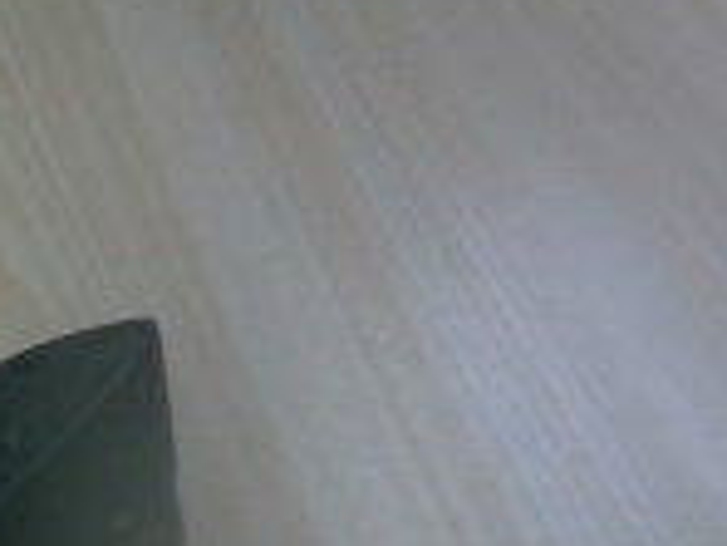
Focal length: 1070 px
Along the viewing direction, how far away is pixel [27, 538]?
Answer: 0.075 meters
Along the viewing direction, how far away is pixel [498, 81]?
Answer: 0.216 meters
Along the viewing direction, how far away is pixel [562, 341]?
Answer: 0.180 meters
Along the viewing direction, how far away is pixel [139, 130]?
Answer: 0.226 meters
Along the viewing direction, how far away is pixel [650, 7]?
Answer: 0.220 meters
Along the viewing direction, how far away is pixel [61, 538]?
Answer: 0.079 meters
